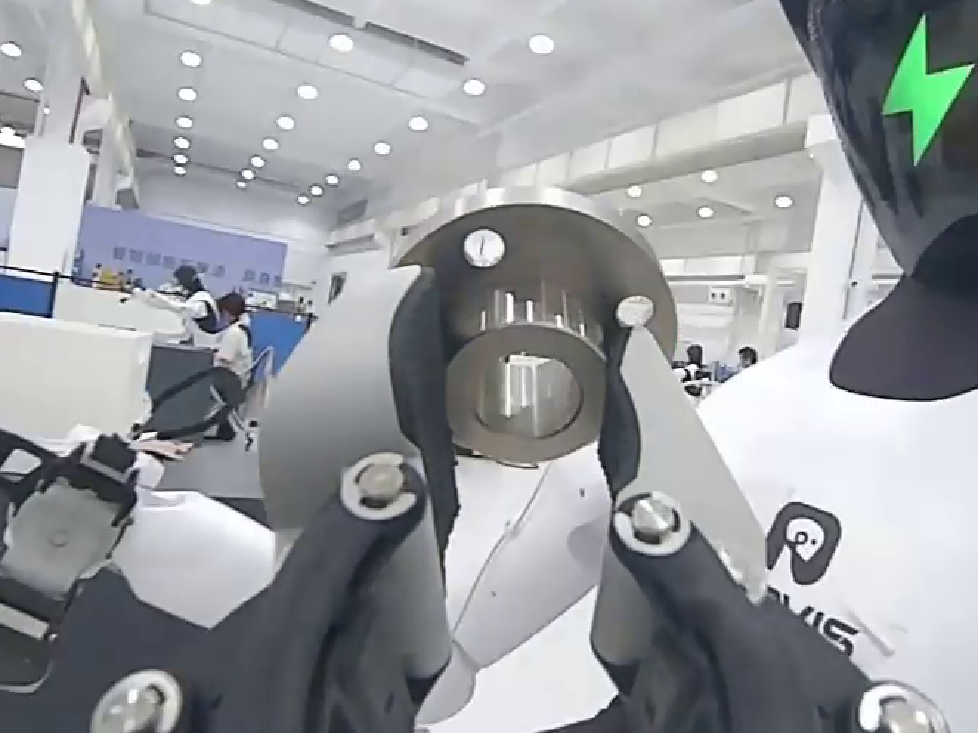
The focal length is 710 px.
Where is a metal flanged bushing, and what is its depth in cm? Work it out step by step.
Position in the image: (537, 274)
Edge pixels: (506, 189), (587, 442)
Span in the image = sqrt((587 - 506)**2 + (442 - 189)**2) = 266 px
Actual span ~ 5.0 cm
Distance = focal length * actual span / span in the image = 710 * 5.0 / 266 = 13.3 cm
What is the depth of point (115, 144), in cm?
755.6
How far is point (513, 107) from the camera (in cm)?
805.3
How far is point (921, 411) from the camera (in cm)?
29.9
